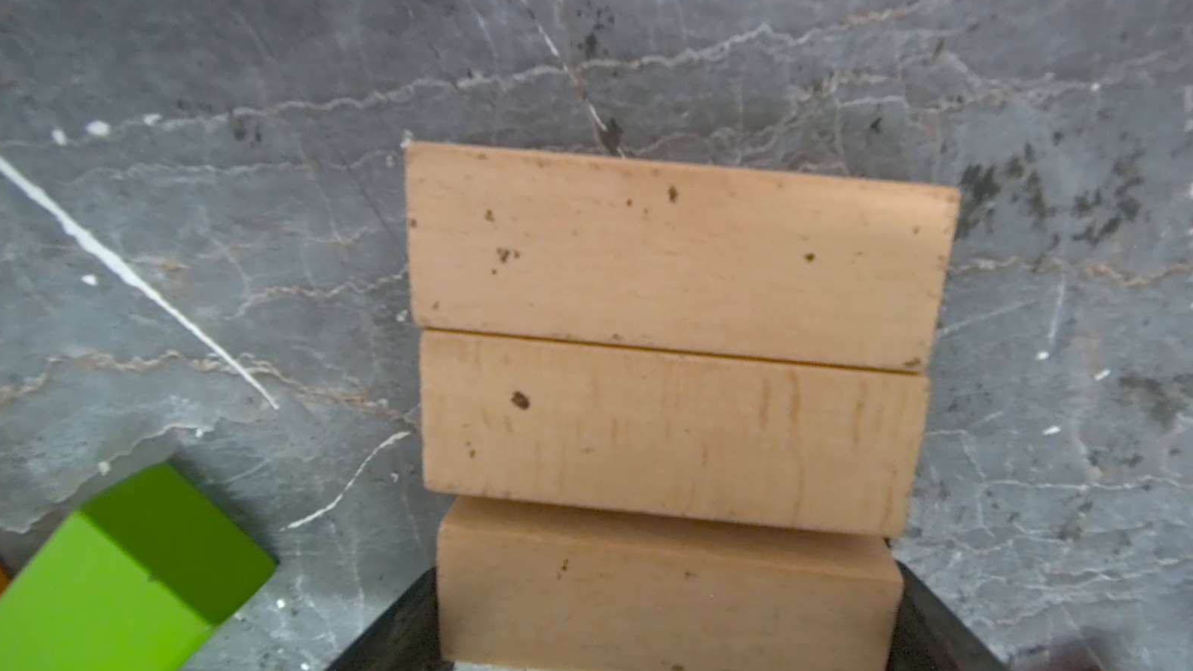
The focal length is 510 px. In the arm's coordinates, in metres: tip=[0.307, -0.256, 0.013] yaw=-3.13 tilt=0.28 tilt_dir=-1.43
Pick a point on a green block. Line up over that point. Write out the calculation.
Green block: at (145, 569)
Where the gripper would land: (659, 604)
Gap right in the picture ≈ -0.087 m
Gap up in the picture ≈ 0.011 m
Picture right, in the arm's axes = (cos(yaw), sin(yaw)) = (cos(-3.13), sin(-3.13)) = (-1.000, -0.012)
Picture up, in the arm's axes = (-sin(yaw), cos(yaw)) = (0.012, -1.000)
Move = gap right · picture right + gap up · picture up = -0.087 · (-1.000, -0.012) + 0.011 · (0.012, -1.000) = (0.087, -0.010) m
Target = tip + move = (0.307, -0.256) + (0.087, -0.010) = (0.394, -0.266) m
Length of the move = √(0.087² + (-0.010)²) = 0.088 m
Lined up before moving (within 0.02 m)? 0.088 ≥ 0.02, so no
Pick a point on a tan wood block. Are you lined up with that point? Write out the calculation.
Tan wood block: at (556, 246)
Where the gripper would land: (659, 604)
Gap right in the picture ≈ -0.014 m
Gap up in the picture ≈ 0.062 m
Picture right, in the arm's axes = (cos(yaw), sin(yaw)) = (cos(-3.13), sin(-3.13)) = (-1.000, -0.012)
Picture up, in the arm's axes = (-sin(yaw), cos(yaw)) = (0.012, -1.000)
Move = gap right · picture right + gap up · picture up = -0.014 · (-1.000, -0.012) + 0.062 · (0.012, -1.000) = (0.015, -0.062) m
Target = tip + move = (0.307, -0.256) + (0.015, -0.062) = (0.322, -0.318) m
Length of the move = √(0.015² + (-0.062)²) = 0.064 m
Lined up (within 0.02 m)? 0.064 ≥ 0.02, so no
